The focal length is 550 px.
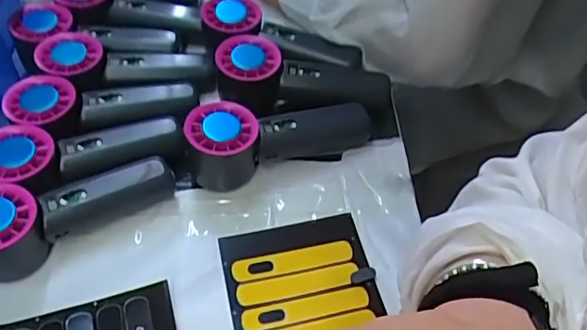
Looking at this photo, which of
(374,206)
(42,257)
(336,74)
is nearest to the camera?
(42,257)

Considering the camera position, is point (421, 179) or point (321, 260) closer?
point (321, 260)

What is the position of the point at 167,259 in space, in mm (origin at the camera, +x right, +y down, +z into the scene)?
(-97, 73, 424)

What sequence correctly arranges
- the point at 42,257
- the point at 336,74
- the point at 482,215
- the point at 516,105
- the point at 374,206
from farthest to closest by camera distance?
the point at 516,105
the point at 336,74
the point at 374,206
the point at 42,257
the point at 482,215

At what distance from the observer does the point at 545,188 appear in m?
0.322

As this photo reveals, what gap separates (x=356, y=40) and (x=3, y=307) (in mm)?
370

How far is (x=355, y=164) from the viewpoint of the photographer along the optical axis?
476 mm

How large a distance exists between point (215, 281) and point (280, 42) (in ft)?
0.800

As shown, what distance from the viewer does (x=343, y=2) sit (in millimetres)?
533

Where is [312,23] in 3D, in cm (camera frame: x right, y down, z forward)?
(1.9, -13.7, 53.2)

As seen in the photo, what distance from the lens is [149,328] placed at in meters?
0.374

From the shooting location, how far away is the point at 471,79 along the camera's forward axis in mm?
572

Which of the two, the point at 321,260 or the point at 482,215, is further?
the point at 321,260

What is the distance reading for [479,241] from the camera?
0.946 feet

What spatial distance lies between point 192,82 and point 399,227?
0.231m

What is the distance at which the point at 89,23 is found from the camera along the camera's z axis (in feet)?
1.820

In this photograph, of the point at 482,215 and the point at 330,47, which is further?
the point at 330,47

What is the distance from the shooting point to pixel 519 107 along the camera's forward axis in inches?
28.72

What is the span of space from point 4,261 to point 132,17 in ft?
0.926

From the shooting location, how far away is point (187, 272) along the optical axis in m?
0.413

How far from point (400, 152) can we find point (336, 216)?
3.56 inches

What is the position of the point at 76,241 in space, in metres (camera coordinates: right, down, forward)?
(-0.162, 0.058, 0.413)

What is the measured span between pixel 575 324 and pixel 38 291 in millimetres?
354
